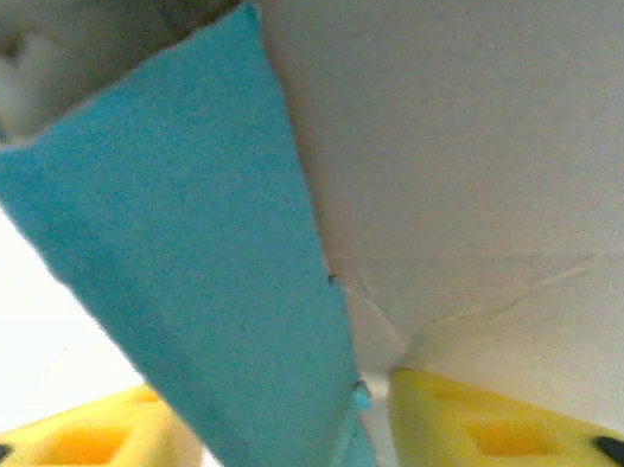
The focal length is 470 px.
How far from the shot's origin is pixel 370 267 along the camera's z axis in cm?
7.7

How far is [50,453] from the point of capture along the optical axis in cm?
6.3

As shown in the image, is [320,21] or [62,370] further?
[62,370]

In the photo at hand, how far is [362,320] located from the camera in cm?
8.6

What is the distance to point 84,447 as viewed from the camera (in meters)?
0.072

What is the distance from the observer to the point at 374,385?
97 millimetres

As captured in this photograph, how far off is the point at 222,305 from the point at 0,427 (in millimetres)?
172

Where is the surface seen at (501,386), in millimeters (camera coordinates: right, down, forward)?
(34, 28, 87)

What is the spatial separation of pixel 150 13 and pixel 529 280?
63 mm

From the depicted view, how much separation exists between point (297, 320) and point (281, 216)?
0.017m

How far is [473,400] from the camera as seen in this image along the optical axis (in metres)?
0.078

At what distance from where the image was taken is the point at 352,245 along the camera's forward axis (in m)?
0.076

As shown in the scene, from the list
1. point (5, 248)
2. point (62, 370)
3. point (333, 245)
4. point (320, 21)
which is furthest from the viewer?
point (5, 248)

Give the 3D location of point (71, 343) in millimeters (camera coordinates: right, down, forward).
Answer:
(-106, 48, 202)

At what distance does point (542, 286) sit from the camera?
0.069m

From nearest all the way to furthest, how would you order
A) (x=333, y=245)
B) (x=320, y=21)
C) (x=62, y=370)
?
(x=320, y=21), (x=333, y=245), (x=62, y=370)

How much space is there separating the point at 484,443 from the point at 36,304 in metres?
0.229

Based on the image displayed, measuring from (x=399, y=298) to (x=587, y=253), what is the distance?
0.029m

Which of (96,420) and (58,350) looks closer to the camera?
(96,420)

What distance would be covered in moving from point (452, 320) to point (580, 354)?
20mm

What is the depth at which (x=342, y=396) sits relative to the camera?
0.299 ft

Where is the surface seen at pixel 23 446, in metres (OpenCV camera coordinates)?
(-0.040, 0.030, 0.063)

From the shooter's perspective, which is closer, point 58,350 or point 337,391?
point 337,391
